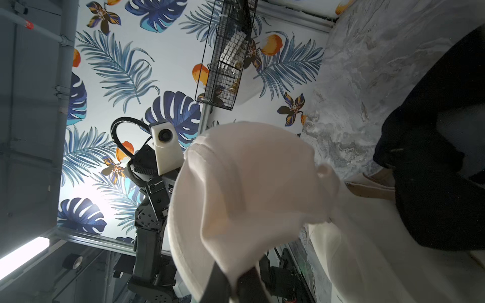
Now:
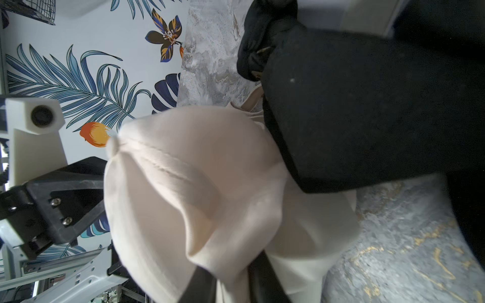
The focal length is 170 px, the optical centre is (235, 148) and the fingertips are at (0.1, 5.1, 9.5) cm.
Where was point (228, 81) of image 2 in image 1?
[354, 152]
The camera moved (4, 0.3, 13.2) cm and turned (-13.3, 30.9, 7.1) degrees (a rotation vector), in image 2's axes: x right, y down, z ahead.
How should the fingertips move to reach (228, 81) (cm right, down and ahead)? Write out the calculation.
Match in image 1: (354, 152)
Lens distortion: small, but non-square pixels can throw off triangulation
Depth by eye ≈ 30.1 cm
Right of the camera ≈ -1.2 cm
Down from the camera ≈ -11.0 cm
From the fingertips = (right, down, depth) - fingertips = (-1.2, -11.0, 30.1) - (0.1, 5.1, 9.5) = (-1.3, -16.1, 20.6) cm
If I closed now, would that point be between the fingertips? no
